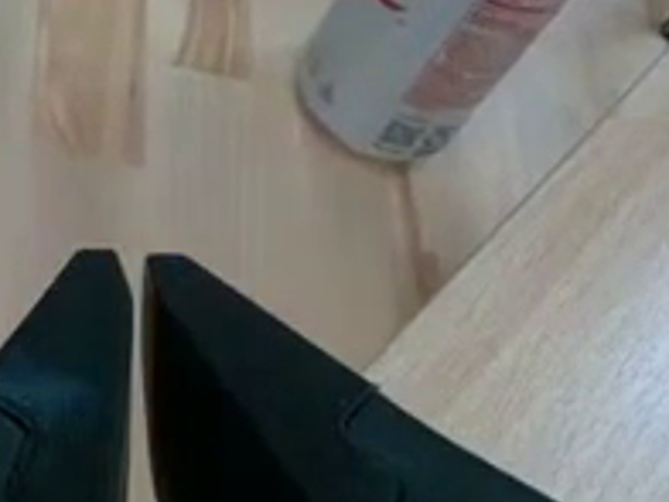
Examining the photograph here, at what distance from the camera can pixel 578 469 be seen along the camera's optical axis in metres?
0.219

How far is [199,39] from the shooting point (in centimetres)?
43.2

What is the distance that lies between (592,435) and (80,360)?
15.9 centimetres

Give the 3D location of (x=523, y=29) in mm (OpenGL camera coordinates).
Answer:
(58, 72, -374)

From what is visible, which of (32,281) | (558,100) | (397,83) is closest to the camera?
(32,281)

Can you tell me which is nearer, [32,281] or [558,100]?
[32,281]

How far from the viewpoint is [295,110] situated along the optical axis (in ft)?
1.422

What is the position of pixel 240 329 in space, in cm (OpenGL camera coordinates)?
(-0.7, -0.6, -8.8)

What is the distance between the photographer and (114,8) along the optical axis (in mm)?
421

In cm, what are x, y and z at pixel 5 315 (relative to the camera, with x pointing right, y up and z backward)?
(-10.2, -2.1, -34.0)

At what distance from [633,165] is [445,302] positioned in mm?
67

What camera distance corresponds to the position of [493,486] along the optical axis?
70mm

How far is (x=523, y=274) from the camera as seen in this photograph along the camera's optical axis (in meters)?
0.237

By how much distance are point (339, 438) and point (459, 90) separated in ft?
1.092

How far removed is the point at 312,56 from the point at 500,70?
0.229 feet

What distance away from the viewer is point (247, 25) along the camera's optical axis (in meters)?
0.446

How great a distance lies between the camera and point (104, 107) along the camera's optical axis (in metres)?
0.396

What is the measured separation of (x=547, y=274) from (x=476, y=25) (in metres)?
0.149

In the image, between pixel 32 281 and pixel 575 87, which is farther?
pixel 575 87

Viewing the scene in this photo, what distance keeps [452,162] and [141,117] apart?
12.5cm

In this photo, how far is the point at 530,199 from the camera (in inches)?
9.80

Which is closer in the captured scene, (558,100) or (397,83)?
(397,83)

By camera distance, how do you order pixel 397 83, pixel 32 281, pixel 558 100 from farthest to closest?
pixel 558 100 > pixel 397 83 > pixel 32 281
